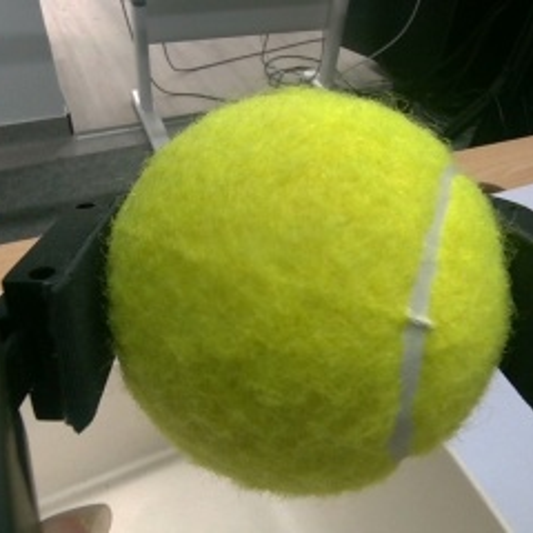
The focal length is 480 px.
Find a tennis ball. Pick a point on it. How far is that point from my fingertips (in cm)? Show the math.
Where the fingertips would meet: pixel (282, 245), depth ≈ 10.8 cm
Tennis ball: pixel (305, 285), depth ≈ 5.0 cm
Ahead = object depth − fingertip depth = 5.0 − 10.8 = -5.8 cm
Right of the fingertips ≈ 0.0 cm
Down from the fingertips ≈ 0.7 cm
Distance = √(ahead² + right² + down²) = √((-5.8)² + 0.0² + 0.7²) = 5.8 cm
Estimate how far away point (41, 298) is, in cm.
7.3
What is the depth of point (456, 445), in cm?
30.5
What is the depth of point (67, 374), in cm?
7.8
